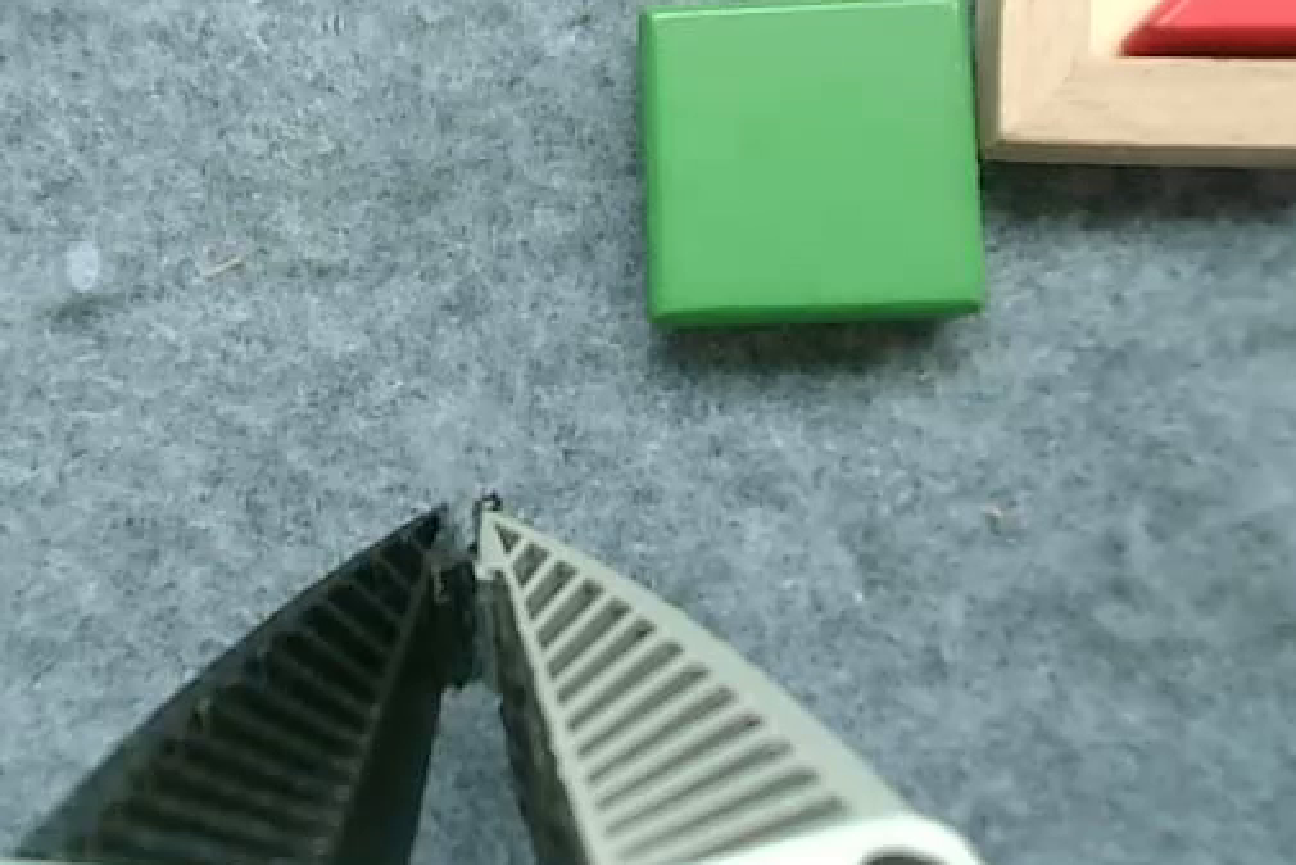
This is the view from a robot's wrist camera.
Input: narrower than 6 centimeters, the green square at <809, 160>? Write 1 for yes and 0 for no.
Output: 1
Input: How far is the green square at <809, 160> from where the picture was taken?
Output: 12.4 centimeters
